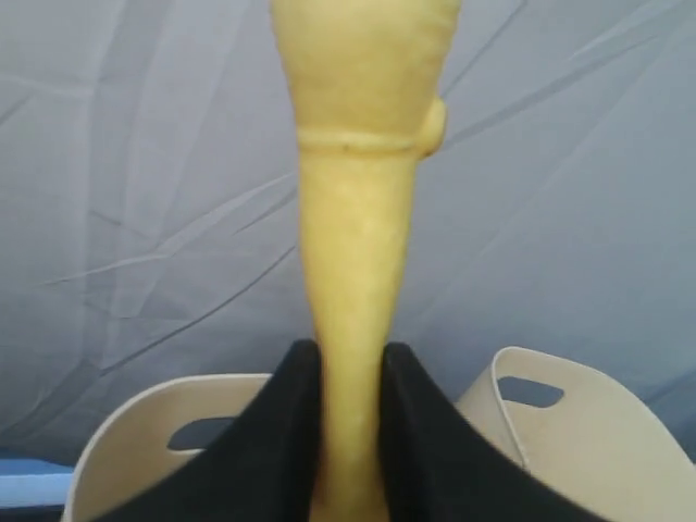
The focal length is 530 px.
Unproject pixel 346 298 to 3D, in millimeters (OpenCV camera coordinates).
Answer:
(0, 12, 102)

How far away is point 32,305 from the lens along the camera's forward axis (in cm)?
37.2

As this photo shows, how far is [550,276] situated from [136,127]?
372 millimetres

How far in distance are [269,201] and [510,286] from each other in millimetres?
250

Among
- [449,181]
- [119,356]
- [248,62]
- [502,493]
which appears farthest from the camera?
[119,356]

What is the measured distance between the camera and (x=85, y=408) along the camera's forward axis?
459 mm

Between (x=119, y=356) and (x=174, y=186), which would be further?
(x=119, y=356)

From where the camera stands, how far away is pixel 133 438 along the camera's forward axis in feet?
0.669

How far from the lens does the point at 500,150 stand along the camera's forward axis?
14.54 inches

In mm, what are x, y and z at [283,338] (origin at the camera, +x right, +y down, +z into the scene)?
(-54, 87, 458)

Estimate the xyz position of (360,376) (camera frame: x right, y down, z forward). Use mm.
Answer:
(3, 27, 105)

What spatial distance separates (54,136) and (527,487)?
0.993 ft

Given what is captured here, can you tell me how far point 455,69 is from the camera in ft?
1.039

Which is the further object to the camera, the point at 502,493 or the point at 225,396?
the point at 225,396

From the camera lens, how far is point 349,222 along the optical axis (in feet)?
0.324

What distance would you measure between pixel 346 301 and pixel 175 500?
1.90 inches

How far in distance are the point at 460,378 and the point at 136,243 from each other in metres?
0.378

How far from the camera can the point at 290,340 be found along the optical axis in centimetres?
46.3

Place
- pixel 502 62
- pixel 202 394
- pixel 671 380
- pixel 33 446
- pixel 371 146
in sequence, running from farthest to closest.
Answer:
pixel 671 380
pixel 33 446
pixel 502 62
pixel 202 394
pixel 371 146

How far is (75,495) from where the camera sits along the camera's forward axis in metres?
0.169

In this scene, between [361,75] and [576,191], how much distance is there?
37.6 centimetres

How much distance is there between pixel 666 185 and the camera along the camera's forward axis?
0.445m

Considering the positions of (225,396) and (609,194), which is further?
(609,194)
